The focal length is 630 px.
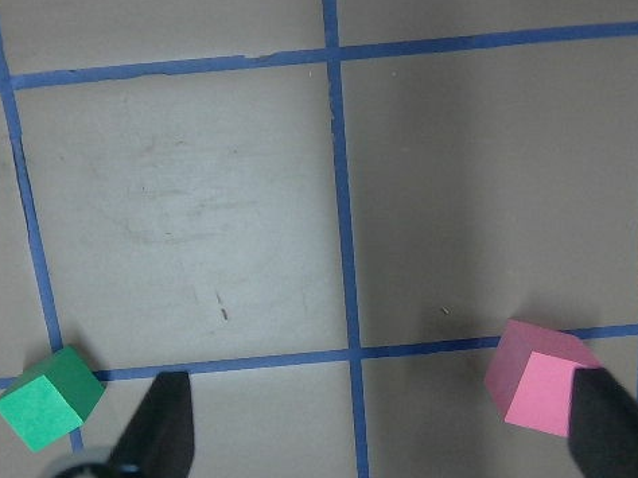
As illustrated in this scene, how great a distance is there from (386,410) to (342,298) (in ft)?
0.349

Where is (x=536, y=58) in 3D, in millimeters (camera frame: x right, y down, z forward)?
(157, -131, 450)

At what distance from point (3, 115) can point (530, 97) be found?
0.387 m

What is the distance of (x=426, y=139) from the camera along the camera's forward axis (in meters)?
0.467

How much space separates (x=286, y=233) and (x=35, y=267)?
197mm

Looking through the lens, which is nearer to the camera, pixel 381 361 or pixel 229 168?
pixel 229 168

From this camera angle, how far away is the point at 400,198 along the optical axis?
479 mm

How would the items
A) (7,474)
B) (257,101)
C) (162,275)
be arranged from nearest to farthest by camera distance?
(257,101) < (162,275) < (7,474)

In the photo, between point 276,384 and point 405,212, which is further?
point 276,384

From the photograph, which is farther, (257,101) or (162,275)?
(162,275)

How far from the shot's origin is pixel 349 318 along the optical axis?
0.505 m

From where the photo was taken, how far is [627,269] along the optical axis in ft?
1.615

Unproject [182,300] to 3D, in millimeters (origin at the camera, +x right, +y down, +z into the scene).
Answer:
(-108, 49, 503)

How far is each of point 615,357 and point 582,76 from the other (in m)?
0.230

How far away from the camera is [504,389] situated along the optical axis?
48.2 centimetres

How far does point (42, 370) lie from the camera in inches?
19.00

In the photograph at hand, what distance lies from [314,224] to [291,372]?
0.416 feet

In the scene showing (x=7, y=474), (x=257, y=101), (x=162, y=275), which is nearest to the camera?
(x=257, y=101)

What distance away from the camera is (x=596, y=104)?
0.458 m

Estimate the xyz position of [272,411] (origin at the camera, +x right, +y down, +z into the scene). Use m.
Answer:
(-0.039, 0.144, 0.528)

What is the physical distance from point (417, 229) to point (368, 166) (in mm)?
63

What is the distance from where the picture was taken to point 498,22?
17.47 inches

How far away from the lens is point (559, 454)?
0.539m
